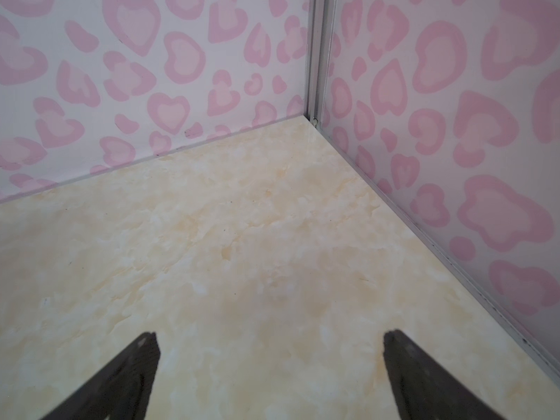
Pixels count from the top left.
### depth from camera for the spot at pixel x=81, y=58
33.1 centimeters

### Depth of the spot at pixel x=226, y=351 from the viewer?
23.8 centimeters

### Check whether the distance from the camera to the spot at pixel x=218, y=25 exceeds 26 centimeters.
yes

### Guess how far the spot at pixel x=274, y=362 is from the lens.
23.3 centimeters

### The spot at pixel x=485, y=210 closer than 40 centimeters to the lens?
yes

